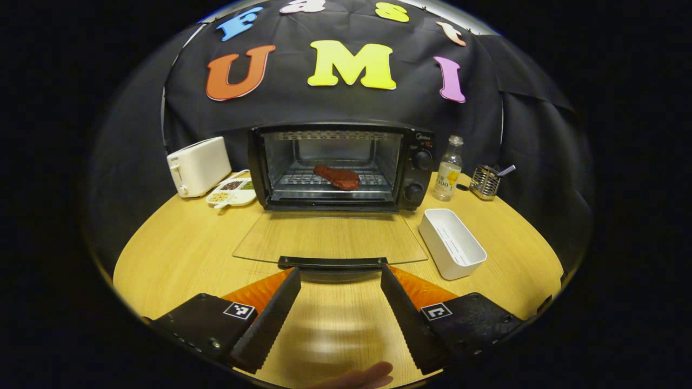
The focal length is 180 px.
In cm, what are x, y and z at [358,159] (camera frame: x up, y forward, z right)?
(12.5, 48.1, 4.3)

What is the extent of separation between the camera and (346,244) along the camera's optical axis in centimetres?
26.2

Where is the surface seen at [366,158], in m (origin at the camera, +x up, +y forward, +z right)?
(0.126, 0.477, 0.066)

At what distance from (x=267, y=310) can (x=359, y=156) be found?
0.465 m

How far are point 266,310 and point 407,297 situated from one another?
86 mm

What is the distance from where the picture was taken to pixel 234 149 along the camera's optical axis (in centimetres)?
51.6

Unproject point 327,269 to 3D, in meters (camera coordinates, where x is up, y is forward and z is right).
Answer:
(-0.100, 0.196, -0.020)

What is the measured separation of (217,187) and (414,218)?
53.7 cm

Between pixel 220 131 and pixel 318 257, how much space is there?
60.7cm

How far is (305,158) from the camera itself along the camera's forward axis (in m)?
0.466

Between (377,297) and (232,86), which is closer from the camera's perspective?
(377,297)

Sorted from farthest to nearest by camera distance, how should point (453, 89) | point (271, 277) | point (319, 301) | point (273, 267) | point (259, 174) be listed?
point (453, 89), point (259, 174), point (273, 267), point (319, 301), point (271, 277)

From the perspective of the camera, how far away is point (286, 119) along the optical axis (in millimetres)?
505

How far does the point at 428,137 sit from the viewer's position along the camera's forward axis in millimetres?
244

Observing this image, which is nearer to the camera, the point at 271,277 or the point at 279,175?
the point at 271,277

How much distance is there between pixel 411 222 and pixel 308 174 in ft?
0.828

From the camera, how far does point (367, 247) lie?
0.842 feet

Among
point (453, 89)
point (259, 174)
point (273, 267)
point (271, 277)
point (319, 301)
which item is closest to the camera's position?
point (271, 277)

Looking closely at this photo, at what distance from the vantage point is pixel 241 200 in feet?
1.130

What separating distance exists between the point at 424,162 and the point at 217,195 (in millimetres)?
466

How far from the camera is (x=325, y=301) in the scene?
0.558 ft

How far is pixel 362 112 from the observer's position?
525 mm
